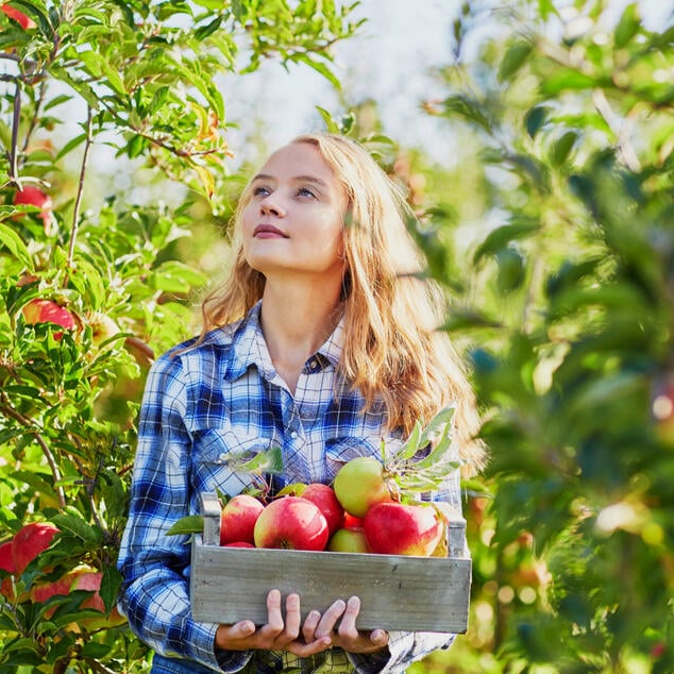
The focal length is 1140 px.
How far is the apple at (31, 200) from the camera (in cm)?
250.0
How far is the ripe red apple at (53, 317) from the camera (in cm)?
219.5
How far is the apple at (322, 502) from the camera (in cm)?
156.7
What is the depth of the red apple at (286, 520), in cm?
147.1
